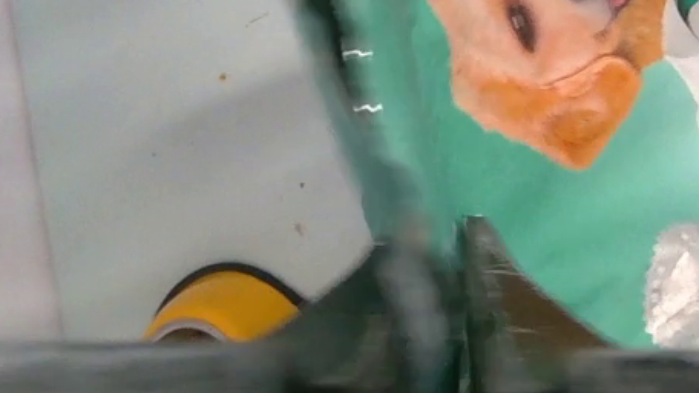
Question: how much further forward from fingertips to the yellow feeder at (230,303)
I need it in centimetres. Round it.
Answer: In the gripper's forward direction, the gap from the tips to the yellow feeder at (230,303) measures 16 centimetres.

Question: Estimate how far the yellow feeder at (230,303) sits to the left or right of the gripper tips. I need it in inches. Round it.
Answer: To line the gripper up with the yellow feeder at (230,303), it needs to move 7 inches to the left.

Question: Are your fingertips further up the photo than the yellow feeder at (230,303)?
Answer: Yes.

